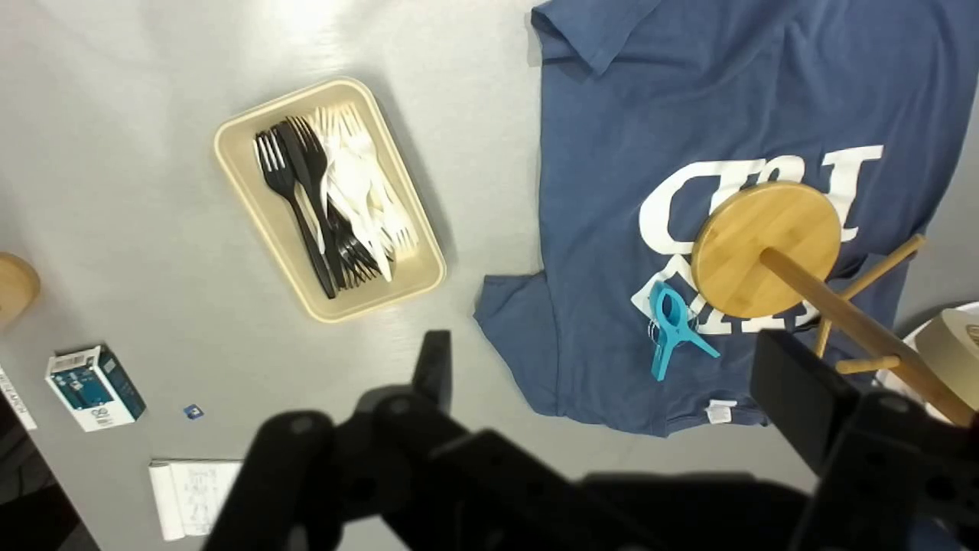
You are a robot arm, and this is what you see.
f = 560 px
<question>What is the real-world size of the small box at column 95, row 389 at its longest?
A) 55 mm
B) 103 mm</question>
<answer>B</answer>
<question>The beige tray at column 417, row 268 — depth?
A) 285 mm
B) 602 mm</question>
<answer>B</answer>
